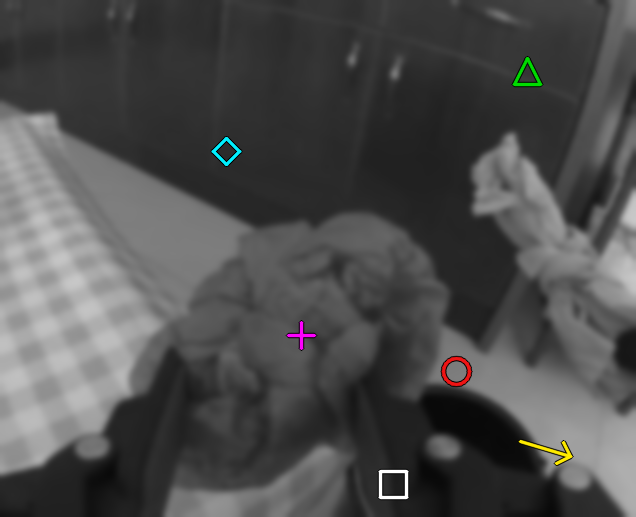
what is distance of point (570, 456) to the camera Roughly 29.4 inches
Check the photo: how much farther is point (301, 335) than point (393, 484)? Roughly 1.2 inches
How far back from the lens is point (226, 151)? Roughly 43.1 inches
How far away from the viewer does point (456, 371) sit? Roughly 35.1 inches
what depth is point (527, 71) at Roughly 26.4 inches
